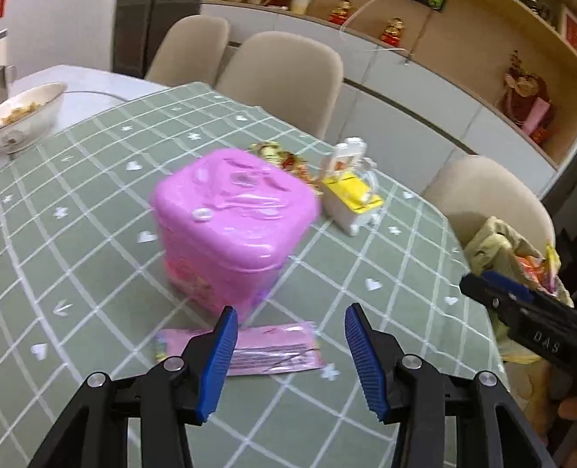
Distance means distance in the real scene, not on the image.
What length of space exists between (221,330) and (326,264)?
0.165 meters

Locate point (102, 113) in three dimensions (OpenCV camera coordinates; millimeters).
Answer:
(-299, -199, 327)

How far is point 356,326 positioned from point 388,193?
1.009 ft

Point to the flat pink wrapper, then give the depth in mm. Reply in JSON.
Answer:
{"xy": [249, 352], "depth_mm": 174}

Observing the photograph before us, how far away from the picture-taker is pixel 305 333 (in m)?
0.196

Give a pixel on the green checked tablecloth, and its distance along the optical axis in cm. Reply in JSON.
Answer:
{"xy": [73, 240], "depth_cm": 18.8}

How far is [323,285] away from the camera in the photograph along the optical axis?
232 mm

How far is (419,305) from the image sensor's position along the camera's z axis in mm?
245

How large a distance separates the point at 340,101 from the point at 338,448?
1.041m

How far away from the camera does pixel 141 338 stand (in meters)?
0.158

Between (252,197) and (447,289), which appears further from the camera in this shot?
(447,289)

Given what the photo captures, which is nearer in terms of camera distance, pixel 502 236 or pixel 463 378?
pixel 463 378

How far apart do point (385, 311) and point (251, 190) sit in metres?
0.167

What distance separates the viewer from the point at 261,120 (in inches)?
16.33

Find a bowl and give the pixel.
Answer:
[21, 115]

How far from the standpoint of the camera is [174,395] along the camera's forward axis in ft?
0.201

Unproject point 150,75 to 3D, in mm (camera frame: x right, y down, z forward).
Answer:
(-649, -761, 989)

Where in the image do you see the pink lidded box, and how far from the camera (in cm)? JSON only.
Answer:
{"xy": [231, 227], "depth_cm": 12.7}

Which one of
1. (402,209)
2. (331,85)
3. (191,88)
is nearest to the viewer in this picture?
(402,209)

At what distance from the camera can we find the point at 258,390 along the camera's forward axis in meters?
0.159

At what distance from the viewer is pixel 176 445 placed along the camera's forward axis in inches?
1.67
